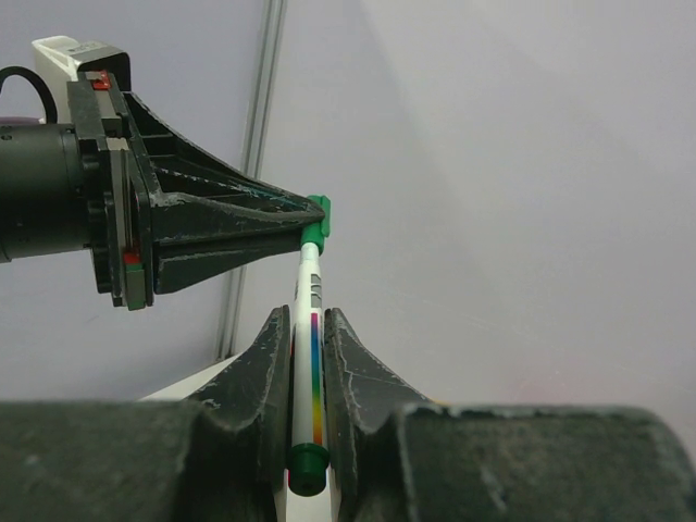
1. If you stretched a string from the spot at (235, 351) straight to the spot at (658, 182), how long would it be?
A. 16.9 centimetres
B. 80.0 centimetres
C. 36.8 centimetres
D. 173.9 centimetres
B
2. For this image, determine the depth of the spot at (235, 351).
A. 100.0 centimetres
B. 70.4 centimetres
A
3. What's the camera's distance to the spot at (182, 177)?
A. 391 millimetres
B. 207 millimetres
B
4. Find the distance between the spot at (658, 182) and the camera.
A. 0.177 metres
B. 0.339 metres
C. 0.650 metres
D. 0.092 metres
C
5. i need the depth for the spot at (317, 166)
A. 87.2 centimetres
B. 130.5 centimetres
A
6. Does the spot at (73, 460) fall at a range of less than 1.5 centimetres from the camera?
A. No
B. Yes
A
